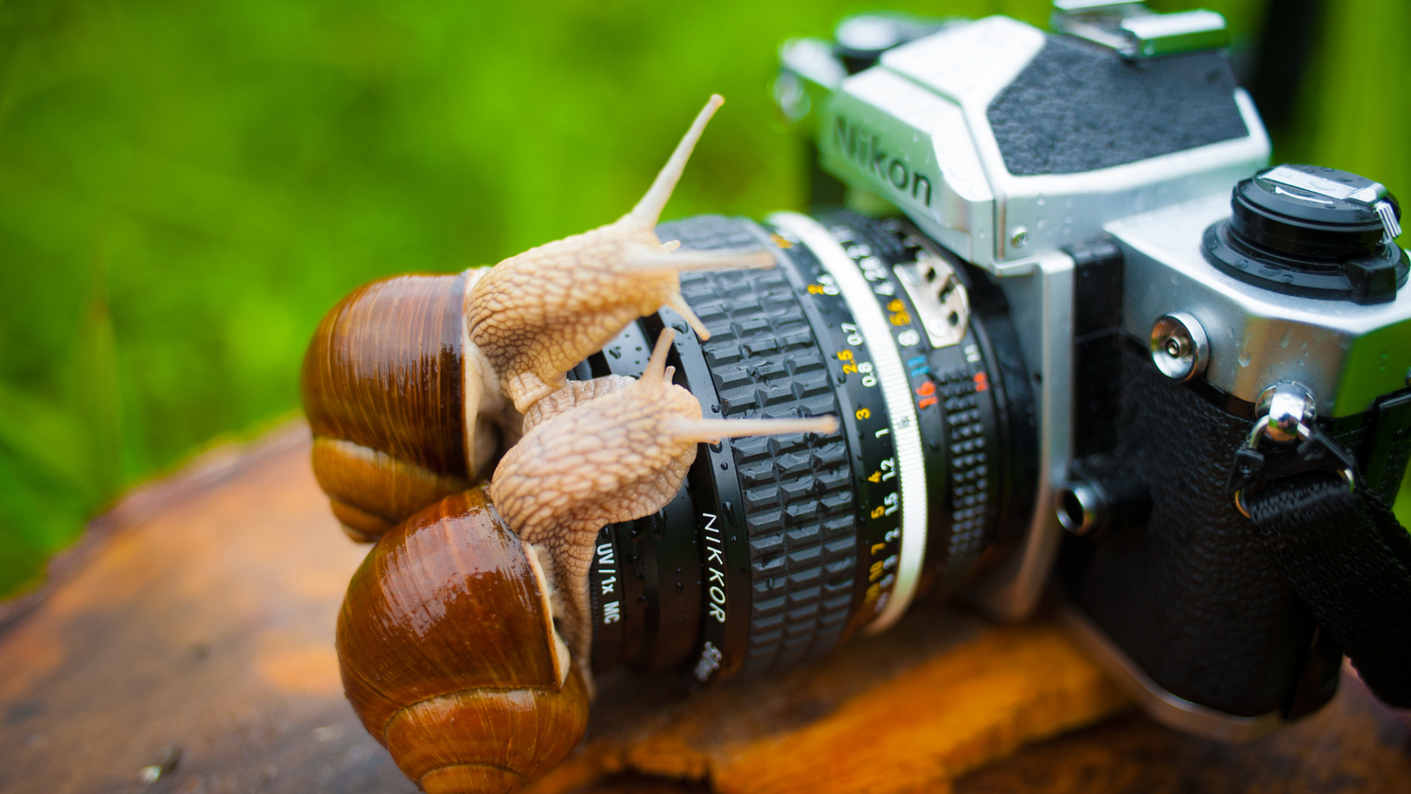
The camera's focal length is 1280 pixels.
Query: what is distance between the snail shell located at (458, 653) and the black camera lens located at (817, 493)
(in m) Leave out the unit.
Result: 0.051
Query: need distance the brown snail located at (480, 355) to the point at (486, 576)
(in m) Leave out the unit.
Result: 0.029
Query: What is the depth value of the black camera lens located at (817, 493)? (in m) Leave out the unit.
Result: 0.173
Query: Please report the distance between the lens and the brown snail located at (480, 355). (in m) Leave out the unit.
Result: 0.169
